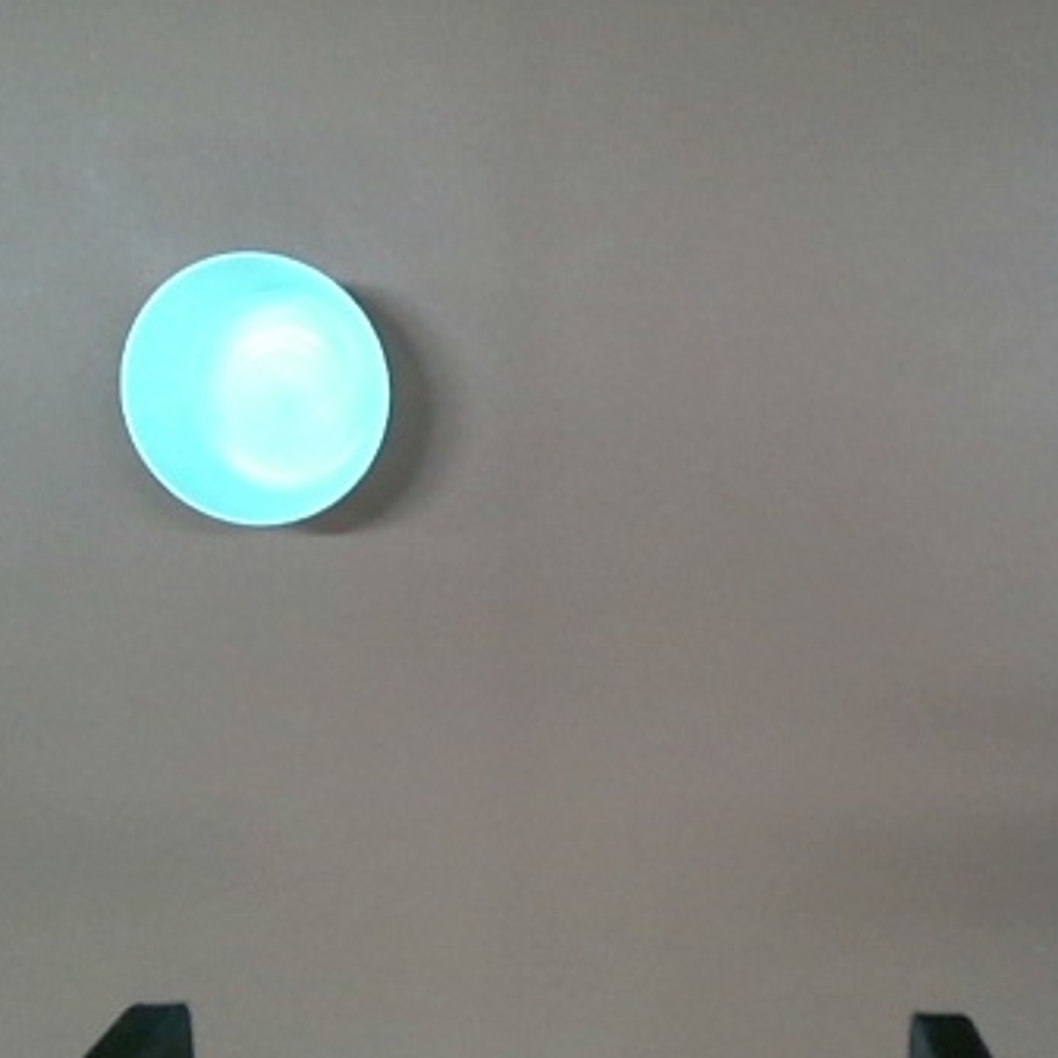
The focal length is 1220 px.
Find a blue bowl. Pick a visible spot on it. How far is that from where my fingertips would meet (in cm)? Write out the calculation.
Where the fingertips would meet: at (562, 1040), depth ≈ 16.4 cm
Blue bowl: at (252, 381), depth ≈ 57.3 cm
Ahead = object depth - fingertip depth = 57.3 - 16.4 = 40.9 cm
Right of the fingertips ≈ -17.3 cm
Down from the fingertips ≈ -16.2 cm
Total distance = √(ahead² + right² + down²) = √(40.9² + (-17.3)² + (-16.2)²) = 47.3 cm
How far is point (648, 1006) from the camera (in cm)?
62.0
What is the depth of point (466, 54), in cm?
55.8
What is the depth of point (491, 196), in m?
0.567
